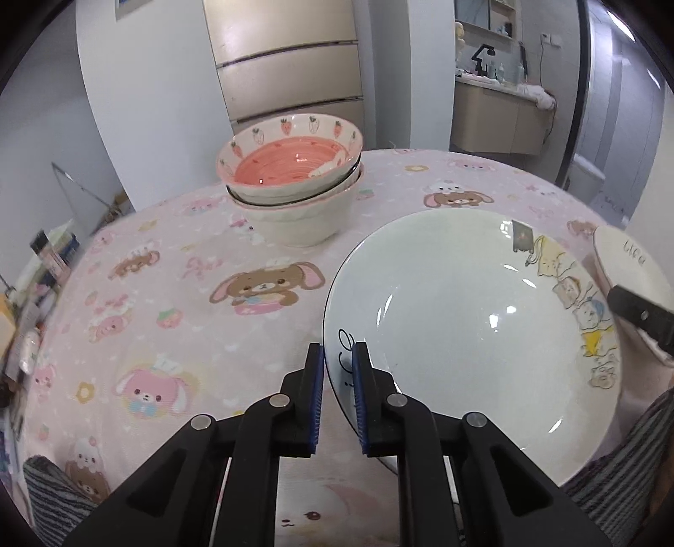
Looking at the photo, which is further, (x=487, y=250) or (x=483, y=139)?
(x=483, y=139)

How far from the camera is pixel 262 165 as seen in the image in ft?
0.754

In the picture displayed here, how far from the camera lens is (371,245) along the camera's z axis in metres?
0.170

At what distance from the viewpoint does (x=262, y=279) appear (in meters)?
0.213

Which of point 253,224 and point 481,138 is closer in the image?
point 253,224

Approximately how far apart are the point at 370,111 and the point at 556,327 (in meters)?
1.595

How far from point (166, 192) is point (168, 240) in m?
1.507

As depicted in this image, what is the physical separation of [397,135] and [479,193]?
1.113 metres

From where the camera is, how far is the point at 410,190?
29.1cm

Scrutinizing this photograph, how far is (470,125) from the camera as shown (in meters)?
1.032

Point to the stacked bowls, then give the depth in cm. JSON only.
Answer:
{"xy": [294, 185], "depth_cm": 16.0}

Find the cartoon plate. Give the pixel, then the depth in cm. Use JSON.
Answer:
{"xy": [463, 319], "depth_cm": 16.7}

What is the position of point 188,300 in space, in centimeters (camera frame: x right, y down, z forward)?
(-13.4, 1.5, 20.5)

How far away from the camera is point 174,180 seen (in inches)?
51.64

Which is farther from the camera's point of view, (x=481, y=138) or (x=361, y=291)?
(x=481, y=138)

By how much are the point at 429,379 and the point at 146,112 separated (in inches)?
68.03

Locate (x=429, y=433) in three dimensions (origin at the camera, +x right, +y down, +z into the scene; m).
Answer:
(0.026, 0.042, 0.061)

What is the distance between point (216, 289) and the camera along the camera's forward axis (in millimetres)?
211

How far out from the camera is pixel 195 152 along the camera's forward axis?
1230mm
